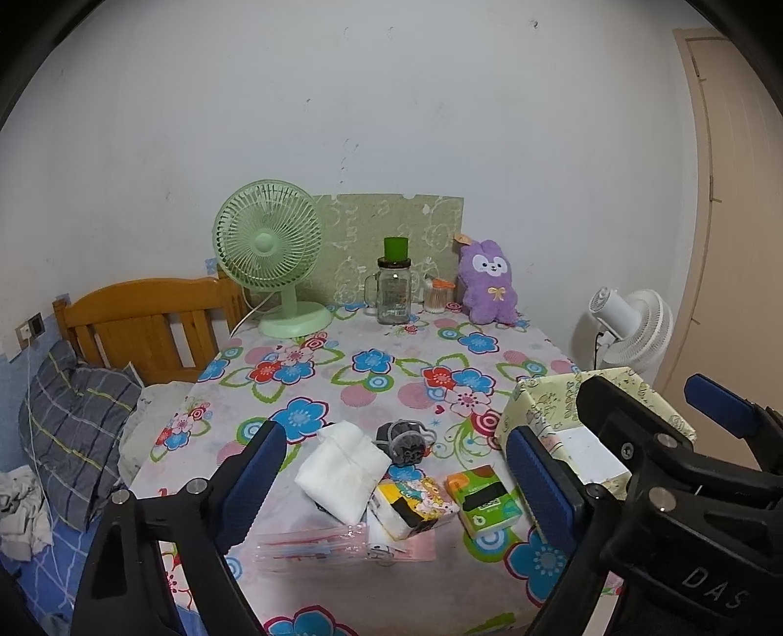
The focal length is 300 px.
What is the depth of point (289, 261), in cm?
50.5
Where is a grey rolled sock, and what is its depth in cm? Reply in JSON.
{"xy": [405, 441], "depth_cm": 31.2}
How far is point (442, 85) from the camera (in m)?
0.534
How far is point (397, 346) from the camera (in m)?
0.574
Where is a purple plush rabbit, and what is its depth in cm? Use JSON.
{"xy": [488, 284], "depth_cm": 65.9}
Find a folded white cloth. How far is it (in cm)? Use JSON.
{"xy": [343, 467], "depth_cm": 25.5}
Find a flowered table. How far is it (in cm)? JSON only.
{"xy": [372, 387], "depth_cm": 45.8}
